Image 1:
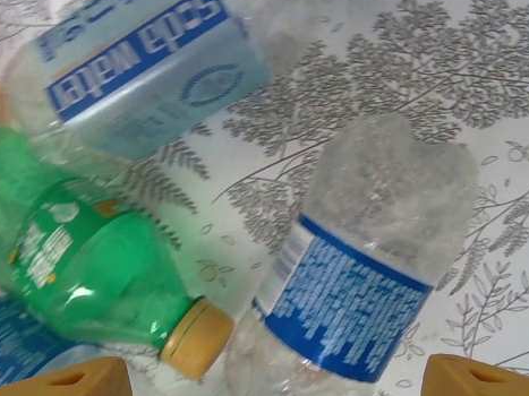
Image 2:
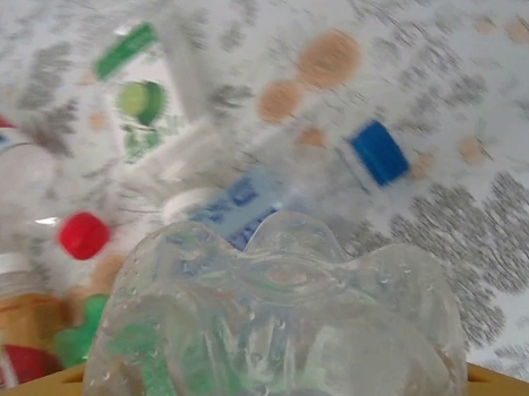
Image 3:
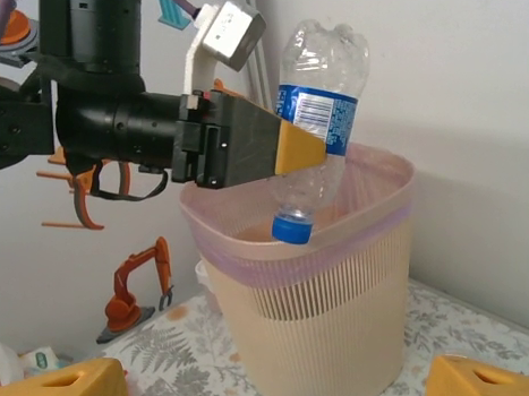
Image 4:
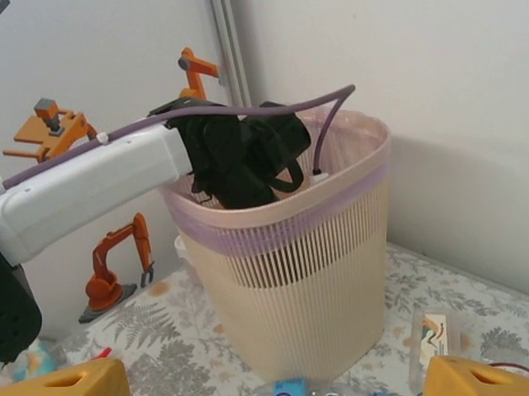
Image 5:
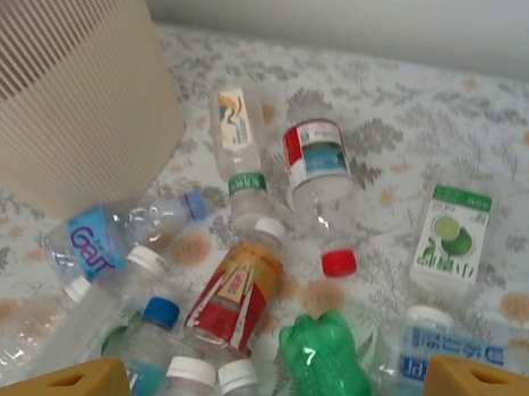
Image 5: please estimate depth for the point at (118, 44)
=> 394 mm
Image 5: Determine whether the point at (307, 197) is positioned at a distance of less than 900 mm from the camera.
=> Yes
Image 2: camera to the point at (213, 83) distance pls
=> 321 mm
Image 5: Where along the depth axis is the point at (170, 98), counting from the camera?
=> 502 mm
